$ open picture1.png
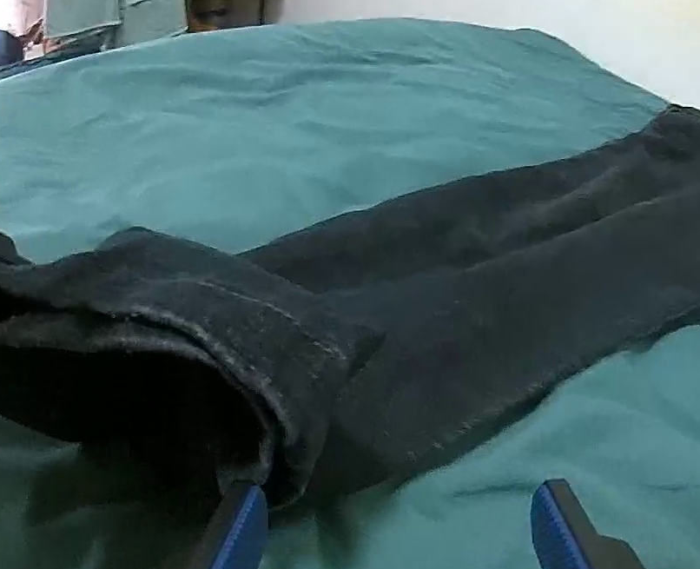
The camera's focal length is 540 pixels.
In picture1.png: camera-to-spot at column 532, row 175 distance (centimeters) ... 37.5
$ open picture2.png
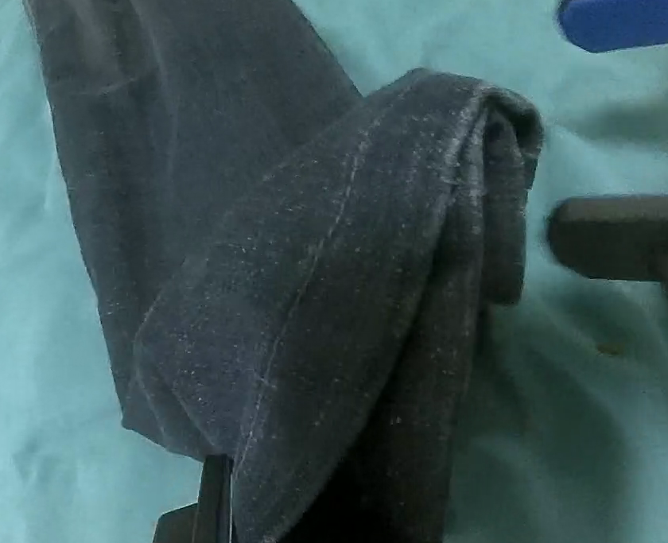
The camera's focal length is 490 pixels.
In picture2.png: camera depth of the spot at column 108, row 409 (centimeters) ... 17.4
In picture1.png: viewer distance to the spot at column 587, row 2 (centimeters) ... 100.6
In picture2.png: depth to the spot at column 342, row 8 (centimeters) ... 22.5
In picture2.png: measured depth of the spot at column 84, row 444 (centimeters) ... 17.2
